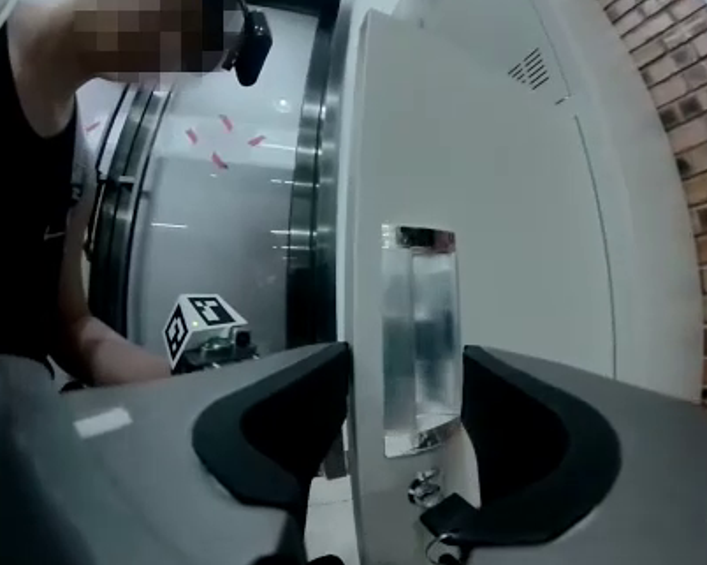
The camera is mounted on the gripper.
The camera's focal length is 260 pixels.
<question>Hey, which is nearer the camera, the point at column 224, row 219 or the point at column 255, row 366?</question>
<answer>point at column 255, row 366</answer>
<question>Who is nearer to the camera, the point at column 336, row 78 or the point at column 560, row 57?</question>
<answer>point at column 560, row 57</answer>
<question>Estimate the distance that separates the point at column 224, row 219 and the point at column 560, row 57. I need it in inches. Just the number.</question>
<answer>43.4</answer>
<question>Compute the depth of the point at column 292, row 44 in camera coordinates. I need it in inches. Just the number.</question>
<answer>39.7</answer>
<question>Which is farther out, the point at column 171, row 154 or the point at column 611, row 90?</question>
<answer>point at column 171, row 154</answer>
